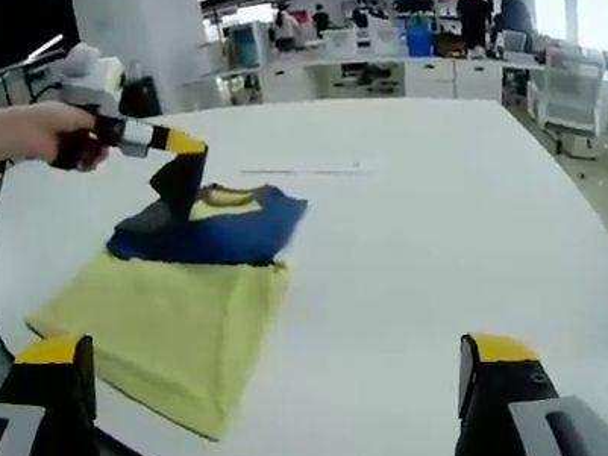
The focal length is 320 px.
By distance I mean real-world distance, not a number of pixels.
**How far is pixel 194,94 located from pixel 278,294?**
325.8cm.

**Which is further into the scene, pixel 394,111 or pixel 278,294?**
Pixel 394,111.

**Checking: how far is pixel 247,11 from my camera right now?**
446.0cm.

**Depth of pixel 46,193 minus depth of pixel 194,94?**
-226.8cm.

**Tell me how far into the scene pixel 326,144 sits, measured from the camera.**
76.6cm.

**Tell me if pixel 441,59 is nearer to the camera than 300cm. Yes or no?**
Yes.

